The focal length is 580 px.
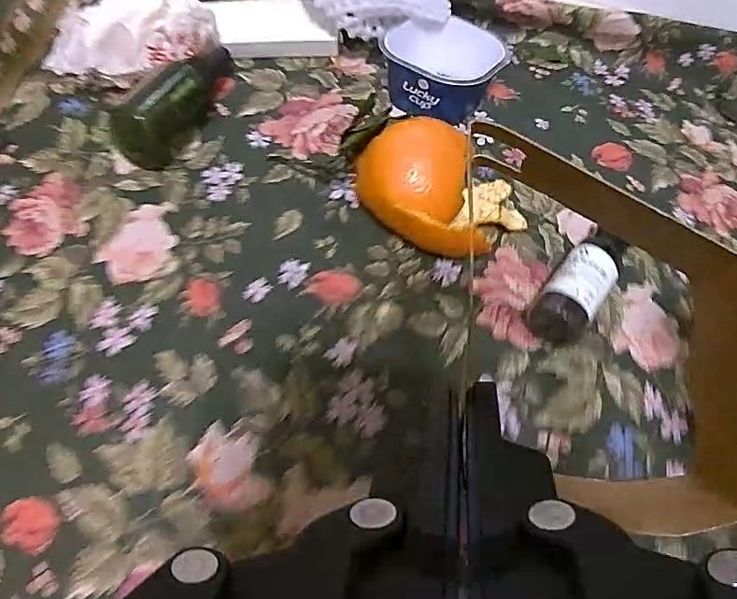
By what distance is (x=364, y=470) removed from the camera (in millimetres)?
228

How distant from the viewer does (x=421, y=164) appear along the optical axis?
262 millimetres

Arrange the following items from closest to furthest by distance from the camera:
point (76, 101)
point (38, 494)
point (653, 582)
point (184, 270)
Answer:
point (653, 582)
point (38, 494)
point (184, 270)
point (76, 101)

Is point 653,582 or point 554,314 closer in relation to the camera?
point 653,582

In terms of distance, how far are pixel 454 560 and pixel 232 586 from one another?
0.107ft

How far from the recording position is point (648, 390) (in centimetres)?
25.2

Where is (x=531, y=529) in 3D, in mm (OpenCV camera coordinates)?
(23, 34, 77)

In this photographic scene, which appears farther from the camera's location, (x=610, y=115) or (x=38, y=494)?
(x=610, y=115)

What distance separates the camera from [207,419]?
236 mm

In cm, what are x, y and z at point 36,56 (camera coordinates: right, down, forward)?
(-24.1, -16.0, 32.9)

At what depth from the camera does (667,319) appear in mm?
275

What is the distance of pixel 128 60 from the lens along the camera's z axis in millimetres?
302

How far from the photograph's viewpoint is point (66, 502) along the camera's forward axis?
20.9 centimetres

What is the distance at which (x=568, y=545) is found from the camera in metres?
0.07

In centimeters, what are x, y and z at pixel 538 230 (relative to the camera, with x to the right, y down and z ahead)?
(9.2, -3.7, 30.1)

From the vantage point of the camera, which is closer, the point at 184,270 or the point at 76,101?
the point at 184,270

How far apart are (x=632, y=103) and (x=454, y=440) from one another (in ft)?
1.20

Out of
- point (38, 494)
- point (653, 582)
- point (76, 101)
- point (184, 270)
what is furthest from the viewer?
point (76, 101)

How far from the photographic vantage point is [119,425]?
0.23 meters

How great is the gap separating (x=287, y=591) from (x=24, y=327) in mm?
243

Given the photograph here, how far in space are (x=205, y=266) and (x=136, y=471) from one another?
0.343 feet

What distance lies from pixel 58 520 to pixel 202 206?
0.570 feet

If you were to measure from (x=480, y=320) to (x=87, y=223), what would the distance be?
0.21 m
